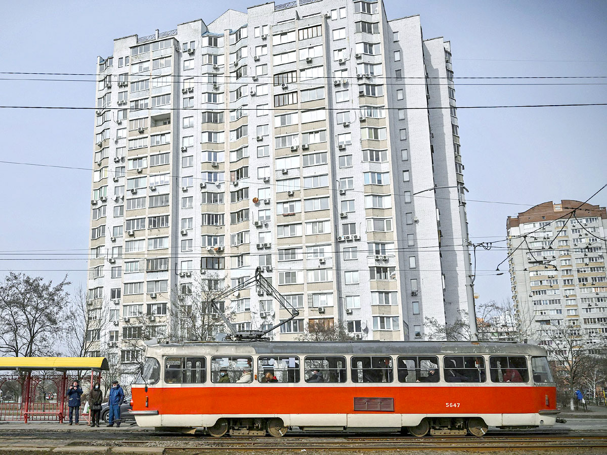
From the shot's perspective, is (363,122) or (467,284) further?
(363,122)

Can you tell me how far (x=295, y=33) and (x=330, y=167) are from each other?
16051mm

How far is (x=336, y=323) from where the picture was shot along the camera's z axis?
54844 mm

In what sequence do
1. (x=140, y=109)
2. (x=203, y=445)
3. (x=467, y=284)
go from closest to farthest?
(x=203, y=445) → (x=467, y=284) → (x=140, y=109)

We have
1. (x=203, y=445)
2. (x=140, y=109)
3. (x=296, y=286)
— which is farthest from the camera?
(x=140, y=109)

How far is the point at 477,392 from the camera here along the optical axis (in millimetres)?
19594

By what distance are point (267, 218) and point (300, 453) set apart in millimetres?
46569

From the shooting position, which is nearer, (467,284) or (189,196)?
(467,284)

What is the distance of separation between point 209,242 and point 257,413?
45613 mm

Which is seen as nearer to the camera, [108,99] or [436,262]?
[436,262]

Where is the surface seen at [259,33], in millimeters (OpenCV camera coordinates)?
(-4875, -21368, 66500)

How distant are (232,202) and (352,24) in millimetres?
22896

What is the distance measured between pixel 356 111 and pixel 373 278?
1730 centimetres

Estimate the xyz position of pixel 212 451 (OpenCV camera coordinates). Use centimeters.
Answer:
(-241, 594, 1603)

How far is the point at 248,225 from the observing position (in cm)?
6197

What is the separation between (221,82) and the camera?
68.3 metres

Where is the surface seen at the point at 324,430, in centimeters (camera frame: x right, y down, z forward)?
(71, 689, 2047)

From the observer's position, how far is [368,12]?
64500 millimetres

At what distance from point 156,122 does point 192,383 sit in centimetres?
5413

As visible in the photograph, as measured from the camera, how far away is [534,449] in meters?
16.4

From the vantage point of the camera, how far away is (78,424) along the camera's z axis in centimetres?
2500

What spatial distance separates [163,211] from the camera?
214 ft

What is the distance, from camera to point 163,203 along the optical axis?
215 ft
